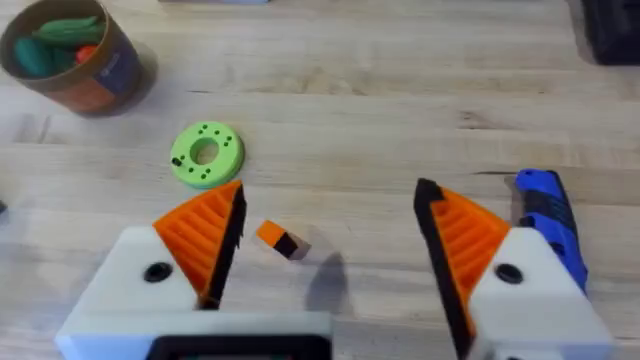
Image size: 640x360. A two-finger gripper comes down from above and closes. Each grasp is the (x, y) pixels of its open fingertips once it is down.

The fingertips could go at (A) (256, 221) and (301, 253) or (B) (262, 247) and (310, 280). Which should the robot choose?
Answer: A

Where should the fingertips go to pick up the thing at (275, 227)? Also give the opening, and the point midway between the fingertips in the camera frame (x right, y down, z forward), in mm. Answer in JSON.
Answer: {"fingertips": [[265, 256], [290, 223]], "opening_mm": 41, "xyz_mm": [-47, 66, 371]}

